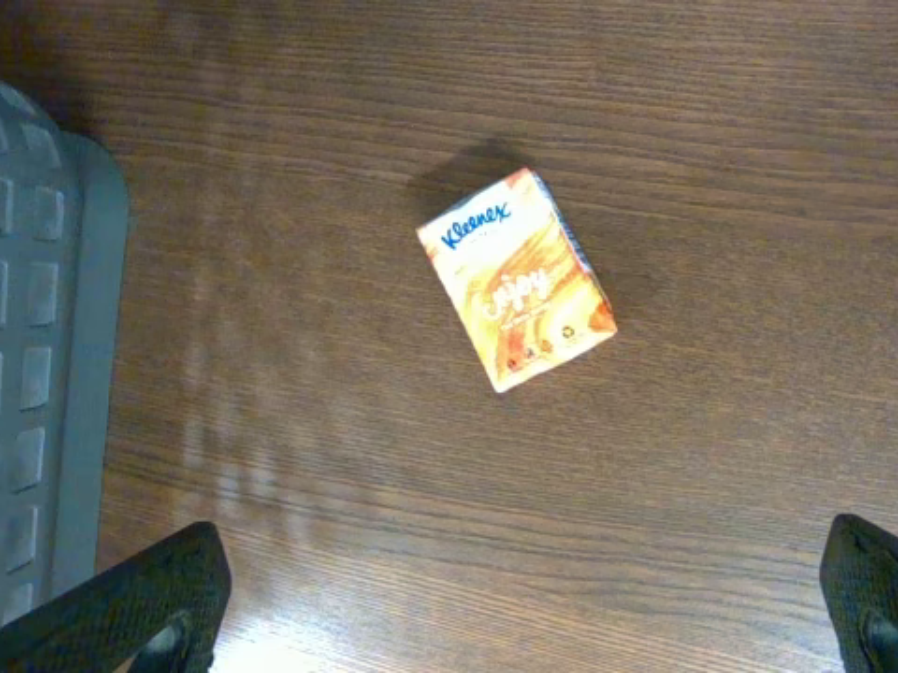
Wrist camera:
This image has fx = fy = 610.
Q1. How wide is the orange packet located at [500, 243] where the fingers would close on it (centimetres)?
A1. It's about 5.3 centimetres across.

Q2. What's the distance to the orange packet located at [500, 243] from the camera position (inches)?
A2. 9.3 inches.

